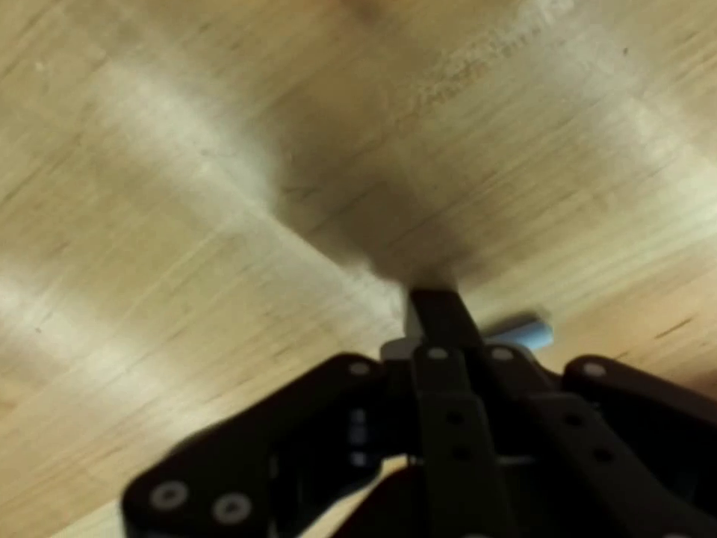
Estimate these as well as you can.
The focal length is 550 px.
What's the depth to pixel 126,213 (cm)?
Approximately 15.3 cm
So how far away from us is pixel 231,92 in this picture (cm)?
Approximately 13.7 cm
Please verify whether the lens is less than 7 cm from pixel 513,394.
No
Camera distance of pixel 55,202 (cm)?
Approximately 15.1 cm
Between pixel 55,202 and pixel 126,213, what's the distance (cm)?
Approximately 2.0 cm
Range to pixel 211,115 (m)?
Approximately 0.140 m
